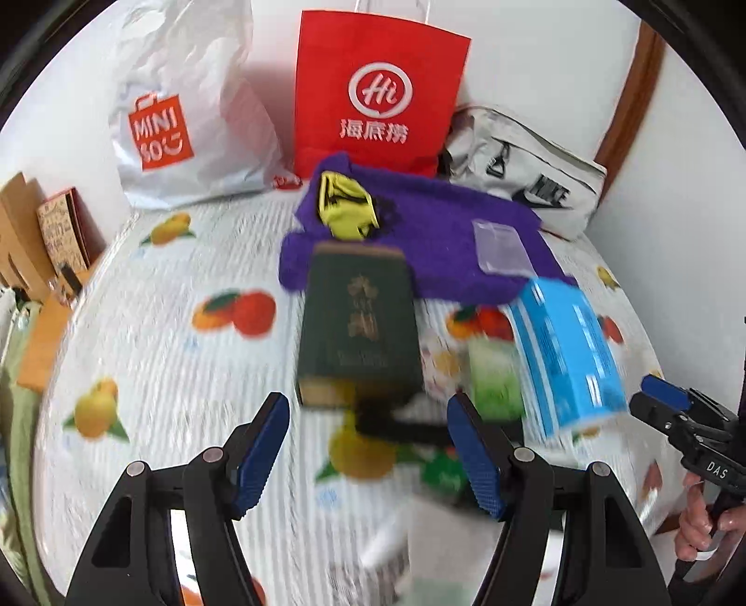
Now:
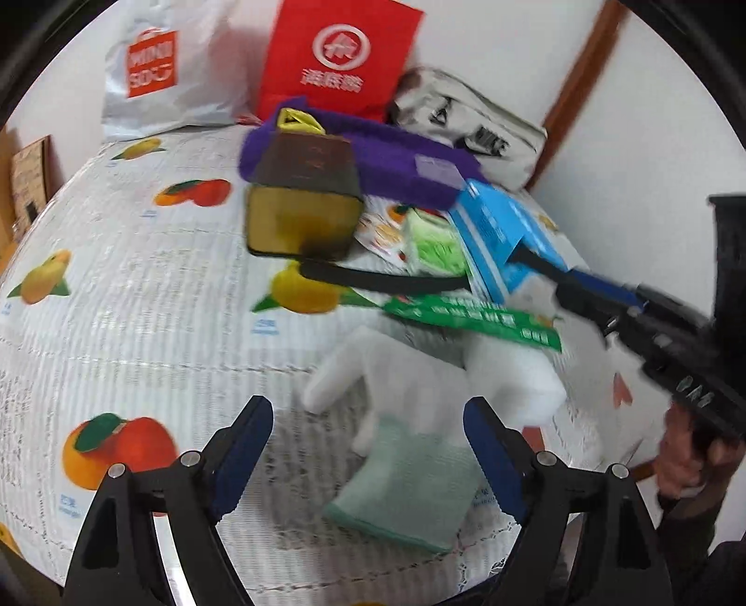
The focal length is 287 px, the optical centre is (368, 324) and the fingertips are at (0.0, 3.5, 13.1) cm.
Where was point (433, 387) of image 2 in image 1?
[465, 549]
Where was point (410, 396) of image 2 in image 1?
[443, 562]
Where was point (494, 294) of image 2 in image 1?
[546, 423]
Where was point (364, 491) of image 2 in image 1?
out of view
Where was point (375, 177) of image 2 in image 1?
[431, 283]
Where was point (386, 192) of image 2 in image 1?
[444, 295]
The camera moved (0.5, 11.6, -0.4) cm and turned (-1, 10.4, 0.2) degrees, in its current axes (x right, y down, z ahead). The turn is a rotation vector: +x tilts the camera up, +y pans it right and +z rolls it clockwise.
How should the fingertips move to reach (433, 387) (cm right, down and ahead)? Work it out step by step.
Same point in image 1: (465, 549)
Lens distortion: too large to triangulate
Depth by eye ≈ 15.7 cm
Right of the camera ≈ 3.7 cm
Down from the camera ≈ 3.6 cm
From the fingertips = (right, down, depth) − fingertips = (3.7, 3.6, 15.7) − (0.0, 3.5, 13.1) = (3.7, 0.1, 2.6) cm
Between the fingers? no
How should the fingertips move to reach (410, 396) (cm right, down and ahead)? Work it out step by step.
Same point in image 1: (443, 562)
Lens distortion: too large to triangulate
Depth by eye ≈ 14.7 cm
Right of the camera = (x − centre x) × depth ÷ focal length = (410 − 368) × 14.7 ÷ 287 = 2.2 cm
Down from the camera = (y − centre y) × depth ÷ focal length = (396 − 324) × 14.7 ÷ 287 = 3.7 cm
From the fingertips = (right, down, depth) − fingertips = (2.2, 3.7, 14.7) − (0.0, 3.5, 13.1) = (2.2, 0.2, 1.6) cm
Between the fingers? maybe
